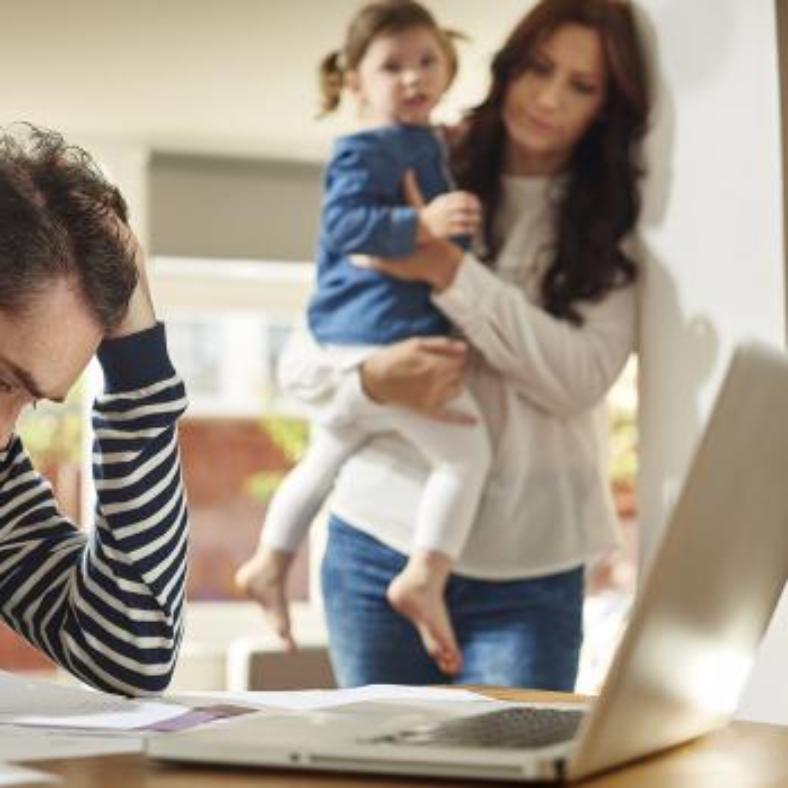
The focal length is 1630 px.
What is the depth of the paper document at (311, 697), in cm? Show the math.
Endpoints: (178, 703), (478, 693)
Real size ≈ 22.5 cm
Apparent size = √((478 - 178)² + (703 - 693)²) = 300 px
Distance = focal length × real size / apparent size = 1630 × 22.5 / 300 = 122.2 cm
